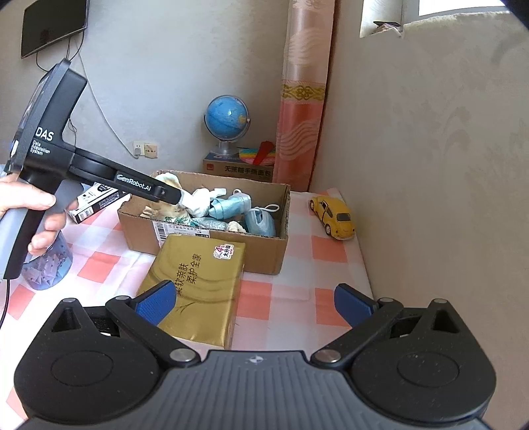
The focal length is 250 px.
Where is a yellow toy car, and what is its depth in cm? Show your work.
Location: (333, 212)
Edge pixels: (322, 223), (347, 207)
Size in the image = √((347 - 322)² + (223 - 207)²) = 30 px
Real size ≈ 5.2 cm
Distance from the camera = focal length · real size / size in the image = 250 · 5.2 / 30 = 43.3 cm
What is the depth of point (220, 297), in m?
0.219
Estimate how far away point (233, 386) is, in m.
0.046
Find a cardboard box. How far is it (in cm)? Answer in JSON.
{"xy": [144, 235], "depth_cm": 30.6}
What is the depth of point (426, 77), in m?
0.196
